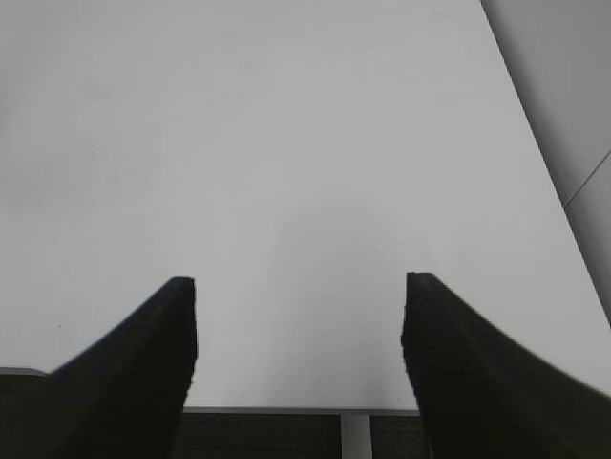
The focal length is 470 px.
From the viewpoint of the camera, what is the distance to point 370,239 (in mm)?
403

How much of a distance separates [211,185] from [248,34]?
230 millimetres

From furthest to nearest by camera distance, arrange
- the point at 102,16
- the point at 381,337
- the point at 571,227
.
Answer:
the point at 102,16 > the point at 571,227 > the point at 381,337

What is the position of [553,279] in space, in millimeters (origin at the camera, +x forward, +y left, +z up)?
(384, -200, -55)

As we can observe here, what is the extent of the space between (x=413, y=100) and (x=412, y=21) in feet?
0.480

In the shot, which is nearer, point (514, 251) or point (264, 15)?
point (514, 251)

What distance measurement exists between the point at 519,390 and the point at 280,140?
16.27 inches

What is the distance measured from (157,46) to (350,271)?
35.8 cm

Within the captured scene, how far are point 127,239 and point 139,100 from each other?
6.76 inches

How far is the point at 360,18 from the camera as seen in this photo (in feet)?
1.938

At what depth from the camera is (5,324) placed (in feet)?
1.148

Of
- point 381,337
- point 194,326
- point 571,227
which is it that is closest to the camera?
point 194,326

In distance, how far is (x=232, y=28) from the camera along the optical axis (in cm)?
57.1

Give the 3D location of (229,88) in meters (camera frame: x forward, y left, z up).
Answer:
(0.509, 0.085, 0.134)

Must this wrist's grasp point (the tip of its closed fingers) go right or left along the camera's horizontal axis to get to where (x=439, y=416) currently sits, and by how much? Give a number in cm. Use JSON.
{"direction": "right", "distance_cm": 2.8}

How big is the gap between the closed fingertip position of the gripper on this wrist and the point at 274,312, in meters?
0.247

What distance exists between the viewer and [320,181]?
0.439 metres

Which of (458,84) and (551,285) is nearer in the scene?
(551,285)

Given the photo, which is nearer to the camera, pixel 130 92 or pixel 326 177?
pixel 326 177

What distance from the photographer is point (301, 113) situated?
49.0 centimetres

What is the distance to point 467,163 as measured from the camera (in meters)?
0.455

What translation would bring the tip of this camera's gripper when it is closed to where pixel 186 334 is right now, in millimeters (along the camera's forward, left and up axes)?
(-13, 27, -3)

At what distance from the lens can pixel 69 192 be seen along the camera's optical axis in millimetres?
422

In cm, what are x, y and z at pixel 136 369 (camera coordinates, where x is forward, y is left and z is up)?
(8.0, 2.9, -2.7)

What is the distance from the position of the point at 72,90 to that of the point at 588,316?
0.528 meters

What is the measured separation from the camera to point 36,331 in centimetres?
34.8

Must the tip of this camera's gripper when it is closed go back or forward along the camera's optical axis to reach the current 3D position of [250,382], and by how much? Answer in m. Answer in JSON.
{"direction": "forward", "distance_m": 0.210}
